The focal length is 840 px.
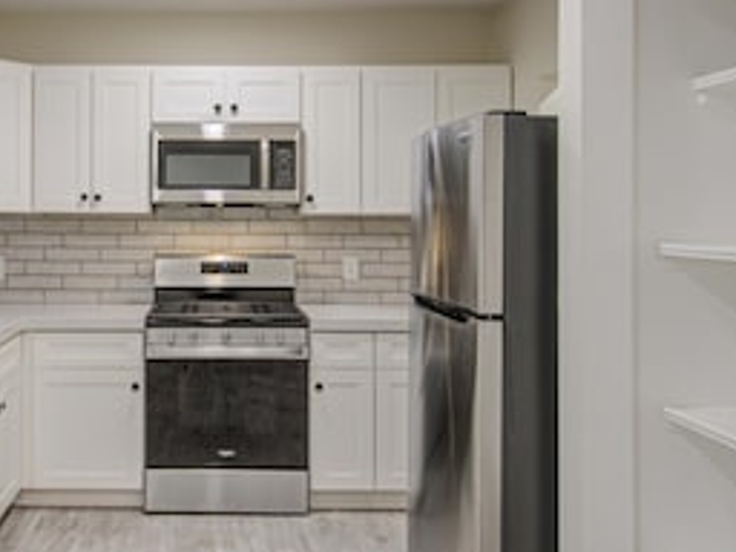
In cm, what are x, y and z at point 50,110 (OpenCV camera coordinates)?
(-171, -88, 419)

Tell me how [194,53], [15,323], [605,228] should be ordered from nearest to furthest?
[605,228], [15,323], [194,53]

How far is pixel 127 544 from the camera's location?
366 cm

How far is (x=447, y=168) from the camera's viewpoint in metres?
2.65

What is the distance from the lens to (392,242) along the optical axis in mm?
4864

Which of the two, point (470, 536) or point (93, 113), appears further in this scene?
point (93, 113)

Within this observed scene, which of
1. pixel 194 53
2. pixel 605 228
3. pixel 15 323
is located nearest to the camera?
pixel 605 228

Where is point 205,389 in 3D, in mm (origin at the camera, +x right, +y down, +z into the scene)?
(-805, 542, 4033)

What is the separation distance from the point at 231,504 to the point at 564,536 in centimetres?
209

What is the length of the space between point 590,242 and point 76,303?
10.5 feet

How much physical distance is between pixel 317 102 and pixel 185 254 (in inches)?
44.5

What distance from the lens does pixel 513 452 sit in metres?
2.48

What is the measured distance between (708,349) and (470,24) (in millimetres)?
2999

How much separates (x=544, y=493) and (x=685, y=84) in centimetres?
115

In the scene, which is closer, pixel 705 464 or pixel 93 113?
pixel 705 464

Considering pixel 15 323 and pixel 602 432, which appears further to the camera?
pixel 15 323

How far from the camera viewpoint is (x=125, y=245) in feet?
15.1

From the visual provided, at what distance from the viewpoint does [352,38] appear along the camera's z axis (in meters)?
4.73

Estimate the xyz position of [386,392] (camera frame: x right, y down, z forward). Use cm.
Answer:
(5, 55, 422)

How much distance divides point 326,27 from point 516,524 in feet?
10.2

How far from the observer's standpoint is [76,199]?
4.26 m

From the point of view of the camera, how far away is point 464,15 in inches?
191

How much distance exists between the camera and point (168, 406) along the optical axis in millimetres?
4009
